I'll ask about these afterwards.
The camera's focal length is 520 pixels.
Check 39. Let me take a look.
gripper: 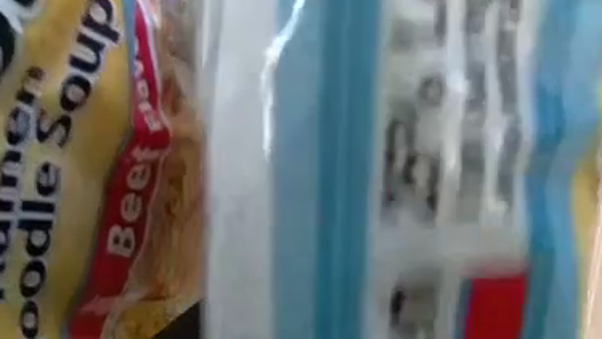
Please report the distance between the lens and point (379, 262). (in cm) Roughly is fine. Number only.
6
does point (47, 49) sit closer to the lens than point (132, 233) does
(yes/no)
yes
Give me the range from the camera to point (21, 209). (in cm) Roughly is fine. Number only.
8
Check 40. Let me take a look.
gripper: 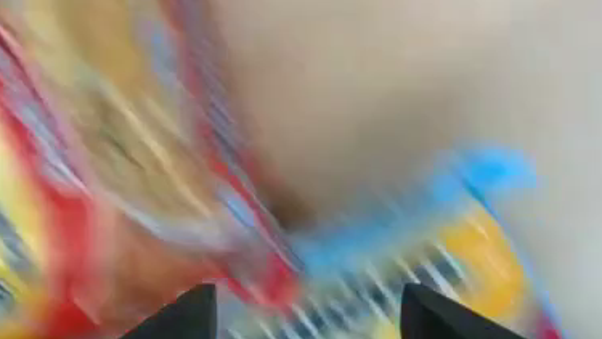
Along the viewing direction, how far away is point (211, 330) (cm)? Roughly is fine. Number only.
9
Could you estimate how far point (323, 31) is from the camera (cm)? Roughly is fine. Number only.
15
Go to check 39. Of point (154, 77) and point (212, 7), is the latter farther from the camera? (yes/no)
no
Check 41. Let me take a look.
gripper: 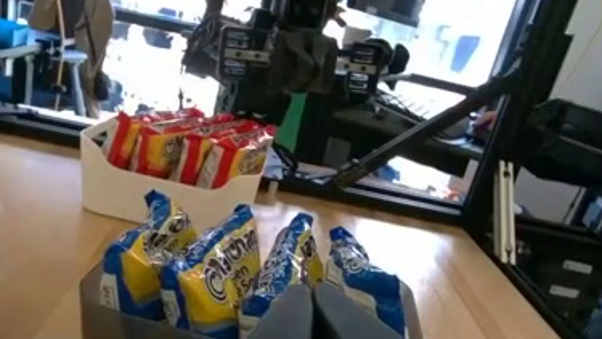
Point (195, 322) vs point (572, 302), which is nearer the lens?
point (195, 322)
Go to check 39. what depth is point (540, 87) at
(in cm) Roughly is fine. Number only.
6
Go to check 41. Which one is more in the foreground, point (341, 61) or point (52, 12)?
point (341, 61)
